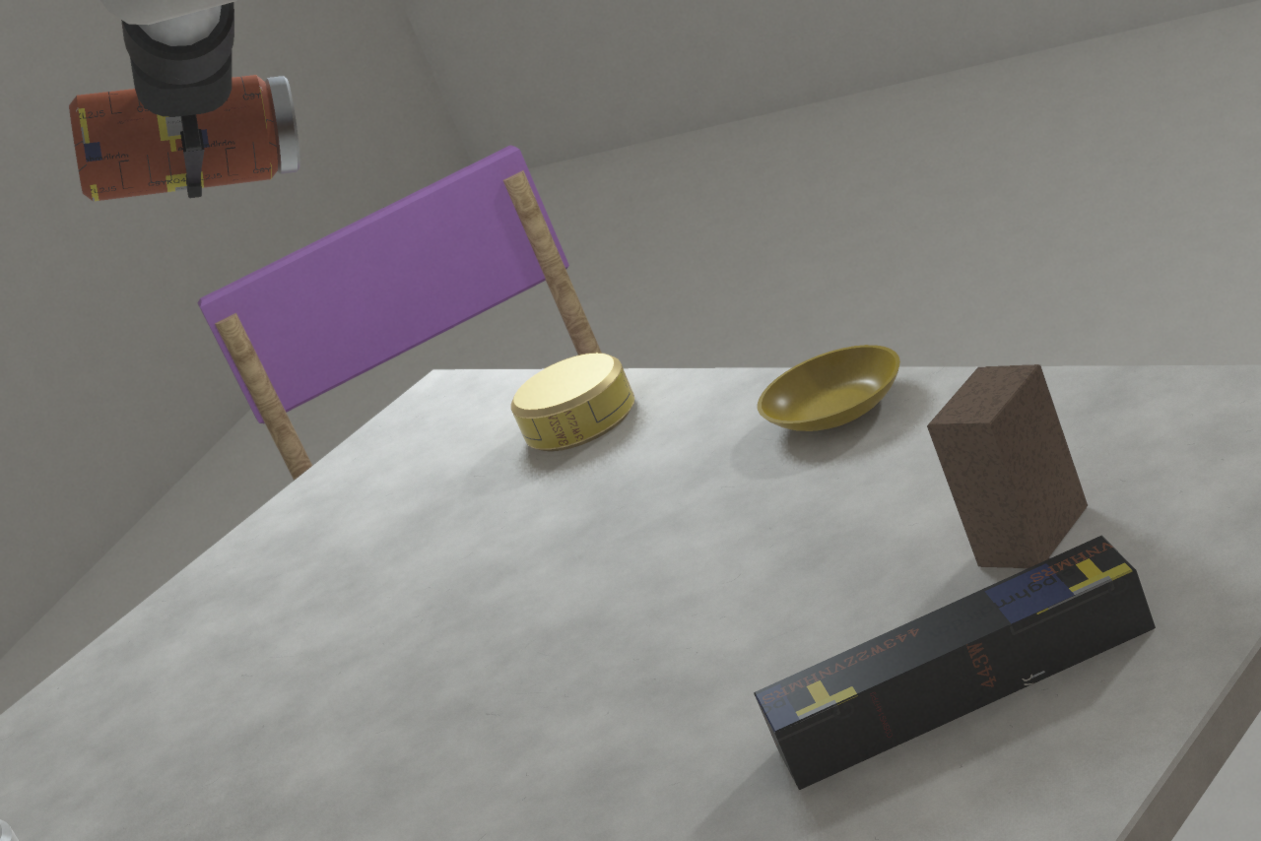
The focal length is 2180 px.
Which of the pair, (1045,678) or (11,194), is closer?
(1045,678)

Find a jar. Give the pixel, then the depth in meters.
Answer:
(153,144), 1.429 meters

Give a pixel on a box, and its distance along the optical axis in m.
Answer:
[955,660], 1.055 m

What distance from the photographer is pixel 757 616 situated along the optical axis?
4.027 ft

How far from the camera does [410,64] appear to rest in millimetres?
5467

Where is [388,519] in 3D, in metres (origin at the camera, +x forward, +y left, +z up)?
(1.542, 0.171, -0.070)

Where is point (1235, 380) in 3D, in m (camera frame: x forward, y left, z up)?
(1.259, -0.350, 0.023)

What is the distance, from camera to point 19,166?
4.272 m

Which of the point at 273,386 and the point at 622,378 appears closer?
the point at 622,378

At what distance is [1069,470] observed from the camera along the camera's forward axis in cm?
118.2

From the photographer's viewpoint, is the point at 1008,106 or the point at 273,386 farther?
the point at 1008,106

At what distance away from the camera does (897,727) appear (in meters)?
1.062

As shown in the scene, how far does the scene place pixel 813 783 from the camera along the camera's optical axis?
1.064m

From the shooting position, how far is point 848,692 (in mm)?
1055

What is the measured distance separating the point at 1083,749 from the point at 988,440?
18.9 cm

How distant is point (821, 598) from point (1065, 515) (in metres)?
0.143

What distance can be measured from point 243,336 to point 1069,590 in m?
1.623

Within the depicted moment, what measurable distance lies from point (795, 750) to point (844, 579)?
190 millimetres

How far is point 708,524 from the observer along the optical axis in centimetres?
135.0
